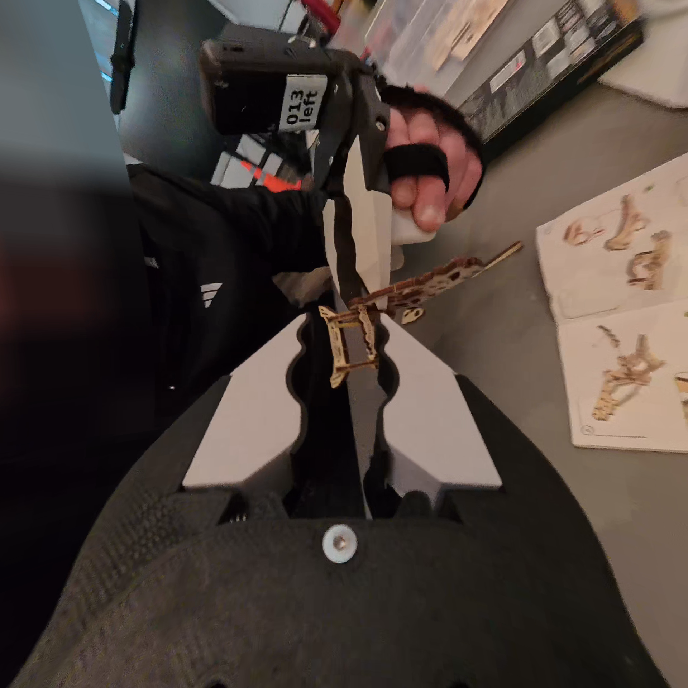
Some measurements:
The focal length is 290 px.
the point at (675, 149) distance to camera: 7.7 in.
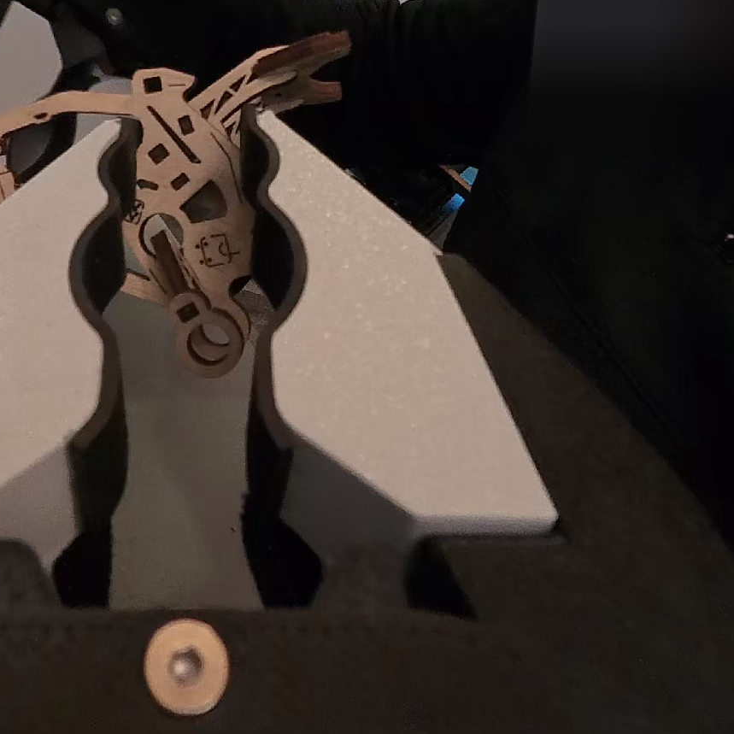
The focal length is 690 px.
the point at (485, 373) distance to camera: 3.3 in.
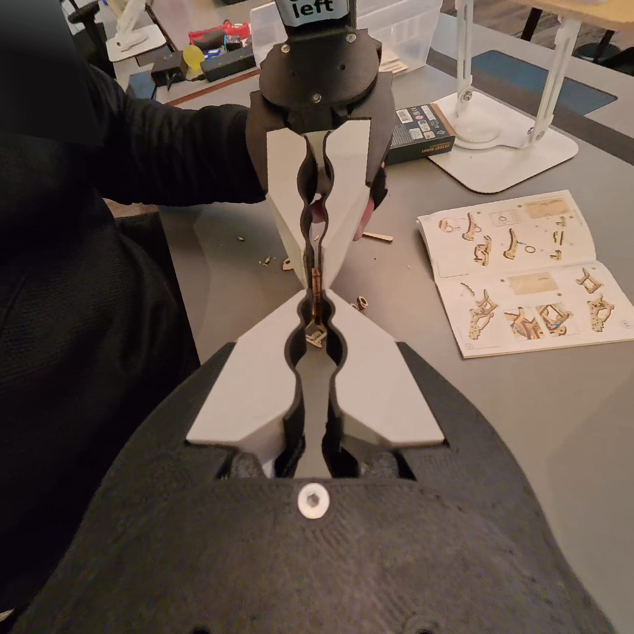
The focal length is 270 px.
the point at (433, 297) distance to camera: 11.0 in.
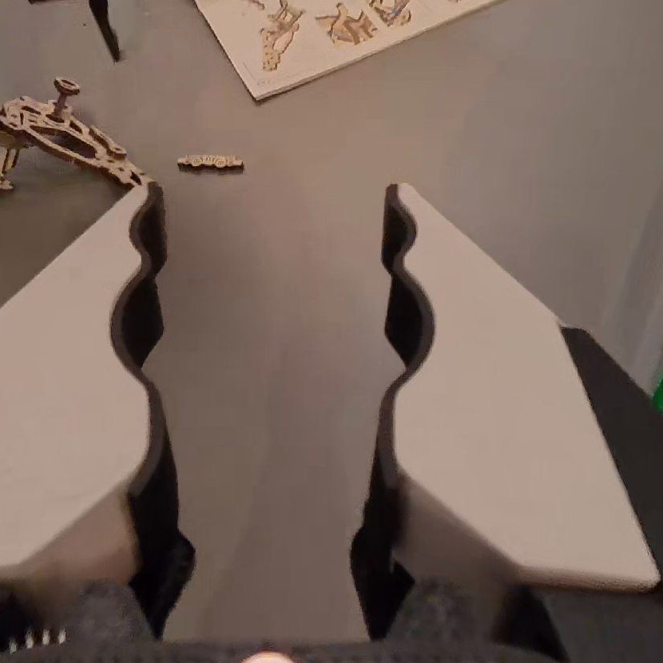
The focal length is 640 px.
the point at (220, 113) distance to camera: 12.2 in.
